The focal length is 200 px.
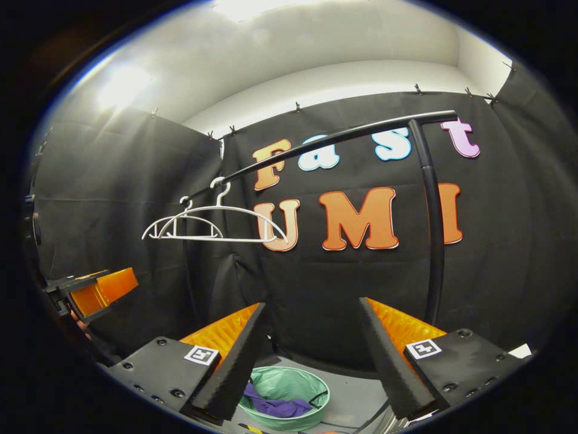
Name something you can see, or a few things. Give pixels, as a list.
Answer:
- grey floor (350, 401)
- green laundry hamper (284, 393)

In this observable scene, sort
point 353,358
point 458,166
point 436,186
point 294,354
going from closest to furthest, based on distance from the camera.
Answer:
point 436,186
point 458,166
point 353,358
point 294,354

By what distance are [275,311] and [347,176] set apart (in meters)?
1.085

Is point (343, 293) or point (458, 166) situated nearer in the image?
point (458, 166)

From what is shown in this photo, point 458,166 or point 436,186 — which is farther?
point 458,166

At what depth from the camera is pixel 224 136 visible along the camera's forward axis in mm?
1509

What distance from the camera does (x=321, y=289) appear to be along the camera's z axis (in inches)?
39.29

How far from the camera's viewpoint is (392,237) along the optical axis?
78.3 cm

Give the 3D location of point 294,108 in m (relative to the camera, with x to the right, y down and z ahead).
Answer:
(0.022, -0.895, 1.194)

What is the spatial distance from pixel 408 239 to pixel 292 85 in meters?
2.087

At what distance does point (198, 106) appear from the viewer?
2.330 metres

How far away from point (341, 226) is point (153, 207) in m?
1.068

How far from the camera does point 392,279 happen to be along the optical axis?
781 mm

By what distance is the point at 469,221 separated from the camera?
598mm

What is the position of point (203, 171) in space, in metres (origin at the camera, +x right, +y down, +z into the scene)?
(-0.648, -0.388, 1.320)

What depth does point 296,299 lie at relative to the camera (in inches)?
43.07

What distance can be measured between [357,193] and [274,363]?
155.2 centimetres

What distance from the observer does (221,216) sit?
1351mm
